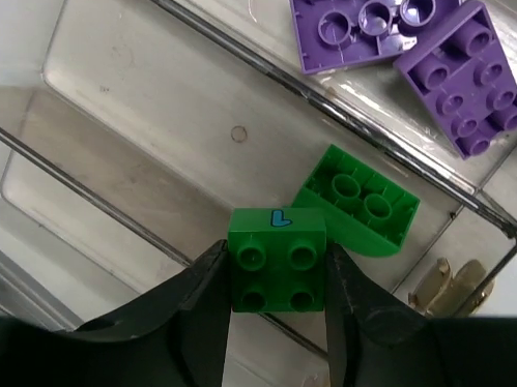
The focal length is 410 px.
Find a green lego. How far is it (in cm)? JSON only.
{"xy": [277, 245], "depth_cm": 13.6}
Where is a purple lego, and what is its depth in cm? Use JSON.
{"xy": [362, 20], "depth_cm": 16.1}
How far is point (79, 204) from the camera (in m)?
0.235
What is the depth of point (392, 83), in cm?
18.4
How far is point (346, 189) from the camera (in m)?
0.173
